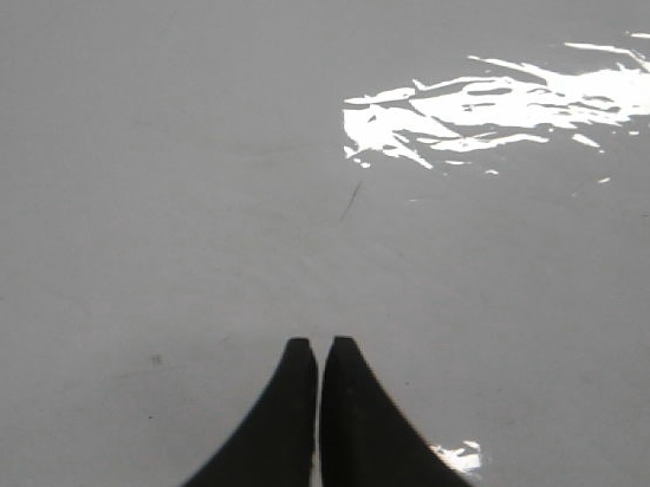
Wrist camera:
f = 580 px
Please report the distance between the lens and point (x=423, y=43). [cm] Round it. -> Approx. 23 cm.
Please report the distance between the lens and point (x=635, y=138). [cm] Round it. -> Approx. 21 cm.
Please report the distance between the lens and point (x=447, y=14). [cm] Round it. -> Approx. 23 cm.
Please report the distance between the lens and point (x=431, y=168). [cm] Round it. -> Approx. 21 cm.
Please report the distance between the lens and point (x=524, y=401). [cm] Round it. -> Approx. 18 cm.
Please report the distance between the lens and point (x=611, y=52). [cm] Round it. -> Approx. 22 cm.
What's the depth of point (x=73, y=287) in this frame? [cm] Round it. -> Approx. 21 cm.
